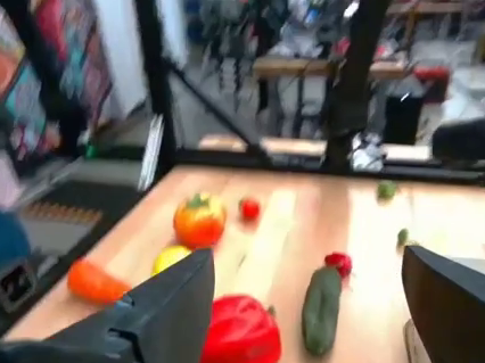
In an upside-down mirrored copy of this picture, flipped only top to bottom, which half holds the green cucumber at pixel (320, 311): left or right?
Right
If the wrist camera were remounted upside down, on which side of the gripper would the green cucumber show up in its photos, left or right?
Left
